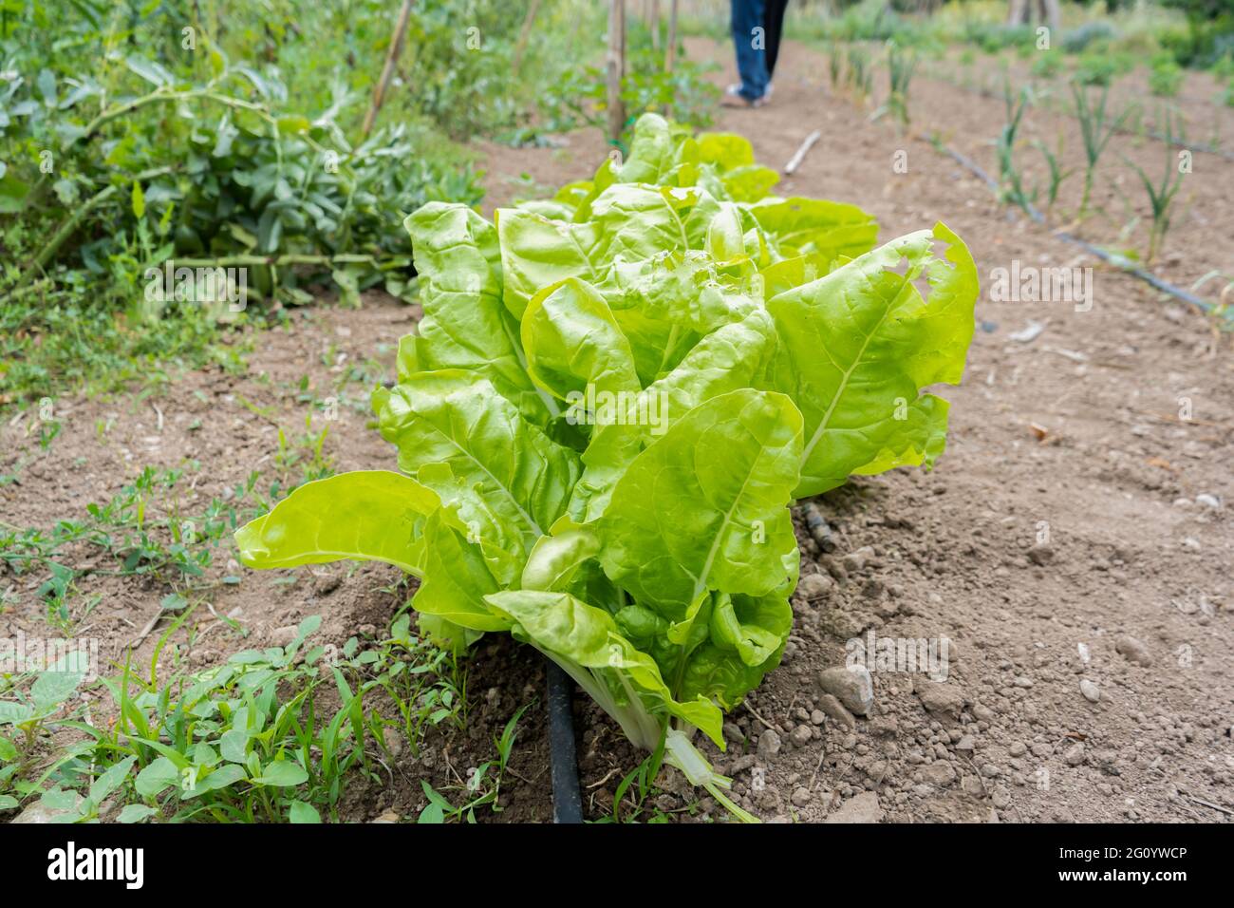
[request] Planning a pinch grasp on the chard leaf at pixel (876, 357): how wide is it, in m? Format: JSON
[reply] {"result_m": 0.165}
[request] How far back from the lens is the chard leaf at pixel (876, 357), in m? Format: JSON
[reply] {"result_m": 0.958}
